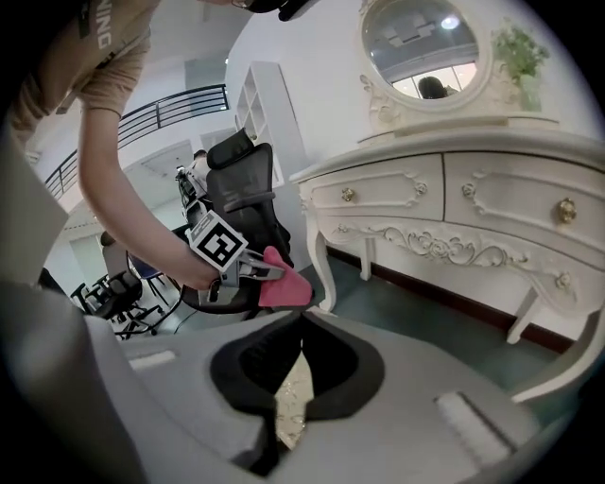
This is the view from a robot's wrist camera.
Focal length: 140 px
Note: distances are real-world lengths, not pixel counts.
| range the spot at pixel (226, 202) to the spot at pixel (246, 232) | 24.1 cm. |
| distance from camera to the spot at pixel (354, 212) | 35.6 cm. |
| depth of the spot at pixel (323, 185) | 39.0 cm. |
